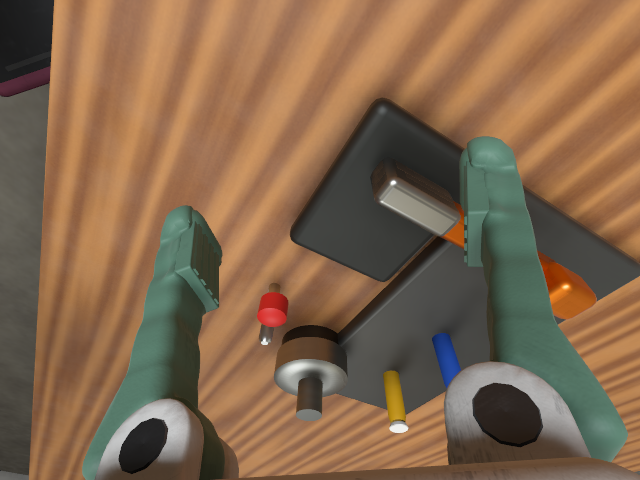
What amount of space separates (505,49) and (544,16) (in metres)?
0.03

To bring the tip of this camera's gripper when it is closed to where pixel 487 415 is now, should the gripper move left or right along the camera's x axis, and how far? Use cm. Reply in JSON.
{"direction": "right", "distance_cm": 2.3}

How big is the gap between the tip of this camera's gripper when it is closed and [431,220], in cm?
17.6

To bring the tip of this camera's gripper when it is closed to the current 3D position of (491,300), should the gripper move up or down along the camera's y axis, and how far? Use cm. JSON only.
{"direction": "down", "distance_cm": 2.8}

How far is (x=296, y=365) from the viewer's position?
0.46m

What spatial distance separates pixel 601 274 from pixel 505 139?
0.745ft

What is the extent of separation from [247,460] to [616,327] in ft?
2.84

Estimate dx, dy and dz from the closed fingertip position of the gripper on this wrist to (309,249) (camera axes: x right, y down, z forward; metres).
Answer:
(-0.015, 0.026, 0.243)

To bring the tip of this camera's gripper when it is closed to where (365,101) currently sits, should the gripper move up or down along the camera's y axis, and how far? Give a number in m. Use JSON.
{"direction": "up", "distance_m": 0.112}

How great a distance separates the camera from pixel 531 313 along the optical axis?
6.5cm

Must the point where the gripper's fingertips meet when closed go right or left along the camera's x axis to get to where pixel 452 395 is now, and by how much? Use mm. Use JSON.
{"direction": "right", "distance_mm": 19}

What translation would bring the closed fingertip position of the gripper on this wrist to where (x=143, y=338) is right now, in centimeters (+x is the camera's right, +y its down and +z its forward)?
(-5.0, 4.1, -4.7)

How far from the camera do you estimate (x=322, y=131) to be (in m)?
0.32

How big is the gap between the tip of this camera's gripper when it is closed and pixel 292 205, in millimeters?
242

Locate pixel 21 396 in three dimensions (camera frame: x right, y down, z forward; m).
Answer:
(-2.052, 1.076, 2.269)

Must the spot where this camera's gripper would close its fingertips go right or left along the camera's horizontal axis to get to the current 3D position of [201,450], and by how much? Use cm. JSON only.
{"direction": "left", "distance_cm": 2.6}

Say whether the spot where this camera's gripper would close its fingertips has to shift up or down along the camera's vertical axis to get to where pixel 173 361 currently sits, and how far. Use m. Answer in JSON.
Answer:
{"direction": "down", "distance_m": 0.046}

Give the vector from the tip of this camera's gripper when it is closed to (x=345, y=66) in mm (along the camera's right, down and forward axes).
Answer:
(19, -135, 149)

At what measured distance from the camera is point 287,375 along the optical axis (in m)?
0.48

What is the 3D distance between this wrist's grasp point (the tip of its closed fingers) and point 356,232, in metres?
0.23
